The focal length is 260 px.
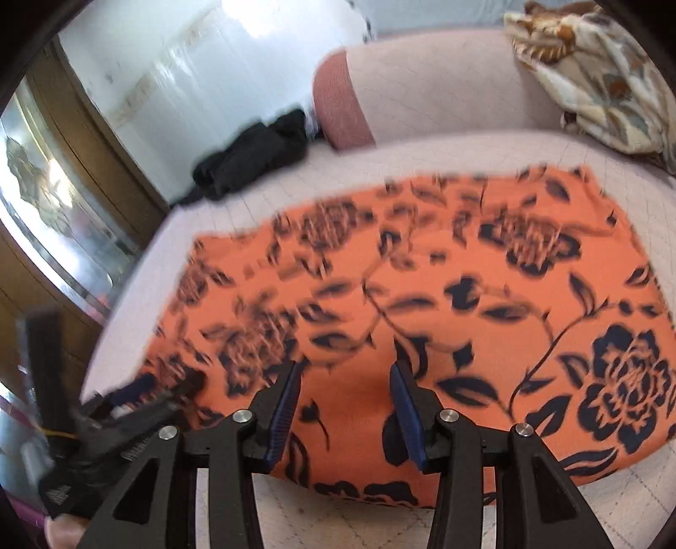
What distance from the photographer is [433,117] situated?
13.46 inches

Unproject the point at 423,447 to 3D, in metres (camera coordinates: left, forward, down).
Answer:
(-0.024, 0.067, 0.046)

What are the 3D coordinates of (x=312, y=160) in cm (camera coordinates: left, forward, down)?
(5.7, 43.6, -25.3)

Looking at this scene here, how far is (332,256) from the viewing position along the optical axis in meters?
0.20

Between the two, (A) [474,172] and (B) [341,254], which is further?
(A) [474,172]

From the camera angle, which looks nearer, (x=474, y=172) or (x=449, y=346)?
(x=449, y=346)

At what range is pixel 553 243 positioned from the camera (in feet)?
0.42

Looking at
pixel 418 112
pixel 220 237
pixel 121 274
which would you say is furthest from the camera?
pixel 121 274

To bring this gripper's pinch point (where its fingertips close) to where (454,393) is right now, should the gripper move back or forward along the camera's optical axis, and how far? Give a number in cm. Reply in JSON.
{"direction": "back", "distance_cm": 2.3}

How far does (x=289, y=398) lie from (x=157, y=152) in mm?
1106

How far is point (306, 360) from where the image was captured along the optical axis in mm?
145

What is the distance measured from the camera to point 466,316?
124mm

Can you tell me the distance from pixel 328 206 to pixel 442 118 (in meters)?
0.29

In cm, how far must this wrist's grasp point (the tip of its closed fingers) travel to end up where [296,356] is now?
3.5

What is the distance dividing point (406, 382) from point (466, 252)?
0.10 m

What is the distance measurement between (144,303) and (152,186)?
62.6cm

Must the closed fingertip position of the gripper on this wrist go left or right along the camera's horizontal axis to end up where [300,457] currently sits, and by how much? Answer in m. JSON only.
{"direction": "left", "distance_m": 0.023}

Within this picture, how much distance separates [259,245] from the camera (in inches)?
9.57

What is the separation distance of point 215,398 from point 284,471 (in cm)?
7.3

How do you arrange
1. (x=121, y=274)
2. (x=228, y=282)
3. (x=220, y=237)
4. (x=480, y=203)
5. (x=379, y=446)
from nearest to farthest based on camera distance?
(x=379, y=446), (x=480, y=203), (x=228, y=282), (x=220, y=237), (x=121, y=274)

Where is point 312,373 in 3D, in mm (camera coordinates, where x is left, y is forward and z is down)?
(17, 138, 42)

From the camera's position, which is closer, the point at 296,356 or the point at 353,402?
the point at 353,402

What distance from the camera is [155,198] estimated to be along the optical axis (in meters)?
0.75

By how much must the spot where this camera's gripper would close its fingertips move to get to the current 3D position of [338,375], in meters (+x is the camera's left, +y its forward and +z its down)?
(0.004, 0.003, 0.005)

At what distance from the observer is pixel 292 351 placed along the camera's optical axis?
0.15 meters

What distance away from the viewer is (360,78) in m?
0.34

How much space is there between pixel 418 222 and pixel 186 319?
0.23m
